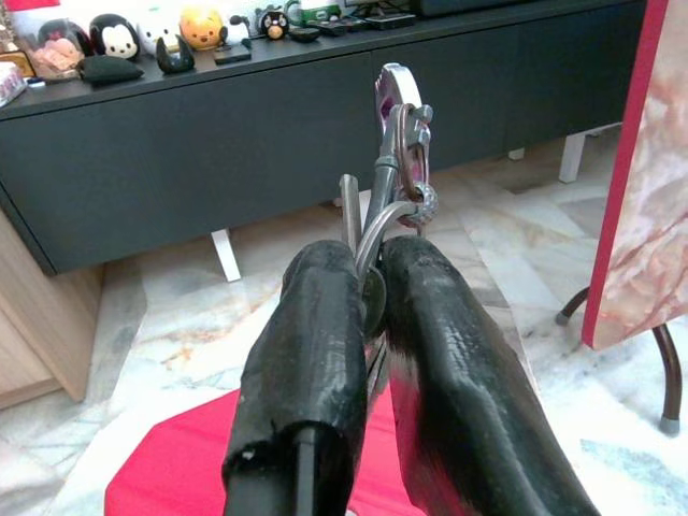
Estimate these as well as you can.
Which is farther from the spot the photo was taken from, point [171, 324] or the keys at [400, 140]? Point [171, 324]
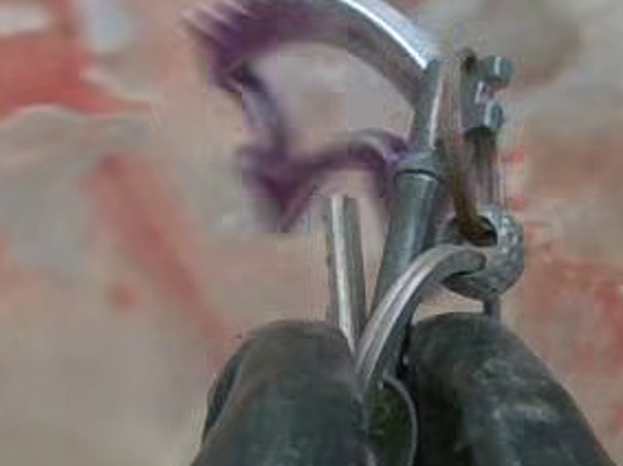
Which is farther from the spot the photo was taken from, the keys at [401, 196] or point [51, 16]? Point [51, 16]
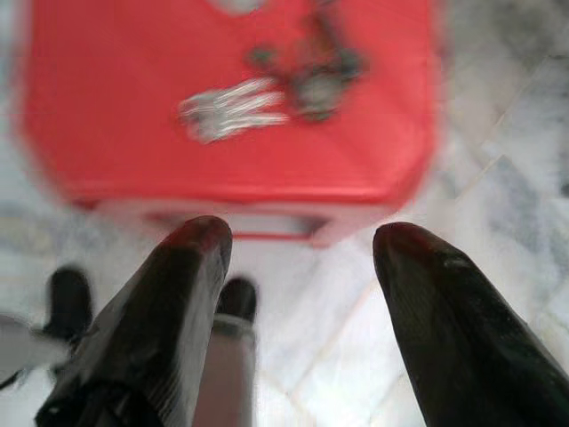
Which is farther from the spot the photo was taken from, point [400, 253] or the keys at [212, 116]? The keys at [212, 116]
